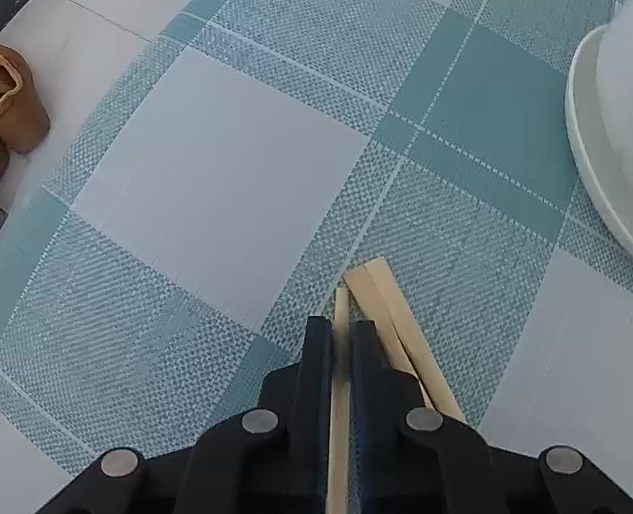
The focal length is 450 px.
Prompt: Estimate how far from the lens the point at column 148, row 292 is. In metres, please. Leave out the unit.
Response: 0.129

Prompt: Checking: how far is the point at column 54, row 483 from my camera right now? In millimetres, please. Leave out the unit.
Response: 115

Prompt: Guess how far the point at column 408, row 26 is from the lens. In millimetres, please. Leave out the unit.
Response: 151

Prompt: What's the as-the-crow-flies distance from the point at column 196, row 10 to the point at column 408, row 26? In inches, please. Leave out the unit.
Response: 3.2

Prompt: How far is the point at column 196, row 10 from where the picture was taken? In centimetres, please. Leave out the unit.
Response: 14.9

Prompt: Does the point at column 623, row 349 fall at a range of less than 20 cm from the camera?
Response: Yes.

